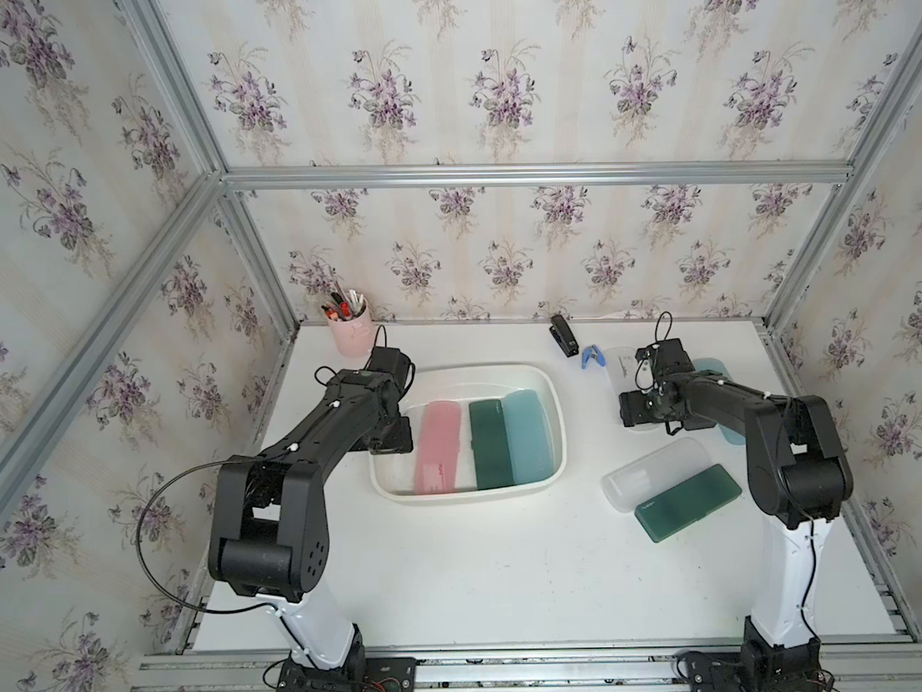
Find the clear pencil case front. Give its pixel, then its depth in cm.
(627, 487), 94.2 cm
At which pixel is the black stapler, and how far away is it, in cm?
(559, 327), 117.0 cm
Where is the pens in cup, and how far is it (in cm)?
(338, 308), 108.3 cm
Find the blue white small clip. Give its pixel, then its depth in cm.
(593, 350), 115.6 cm
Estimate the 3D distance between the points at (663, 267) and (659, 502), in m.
0.544
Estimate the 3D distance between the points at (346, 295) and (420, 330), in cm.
19.2
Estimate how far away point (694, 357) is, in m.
1.143
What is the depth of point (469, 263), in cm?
114.8
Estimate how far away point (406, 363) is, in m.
0.794
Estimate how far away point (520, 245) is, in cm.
112.2
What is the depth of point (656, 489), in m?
0.933
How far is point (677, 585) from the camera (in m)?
0.838
